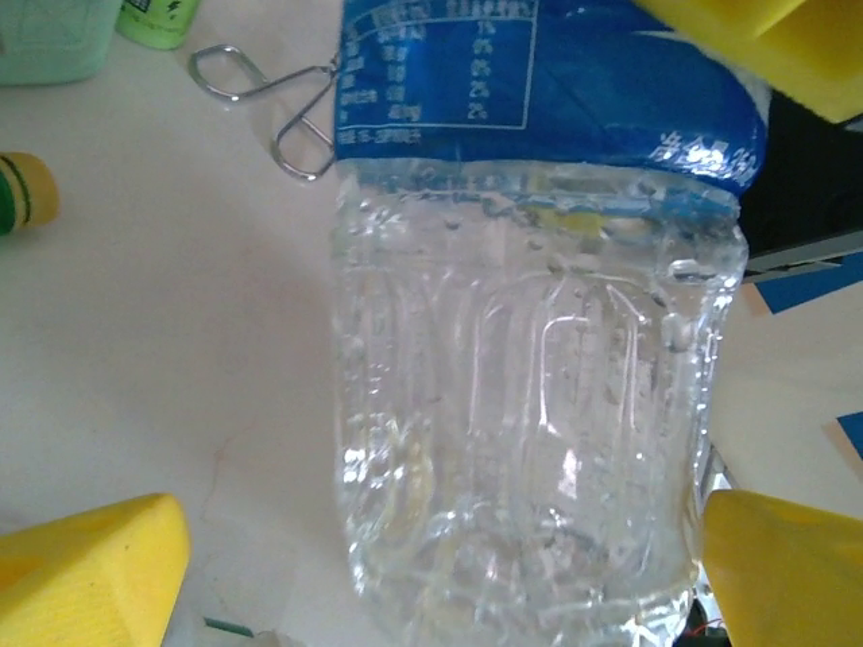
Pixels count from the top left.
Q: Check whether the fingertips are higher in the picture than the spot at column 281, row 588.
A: Yes
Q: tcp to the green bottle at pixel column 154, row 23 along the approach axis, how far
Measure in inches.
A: Around 10.6 inches
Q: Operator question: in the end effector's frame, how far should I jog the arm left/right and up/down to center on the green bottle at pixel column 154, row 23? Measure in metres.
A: Left: 0.161 metres and up: 0.096 metres
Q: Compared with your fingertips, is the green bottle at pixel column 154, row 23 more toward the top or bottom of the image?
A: Top
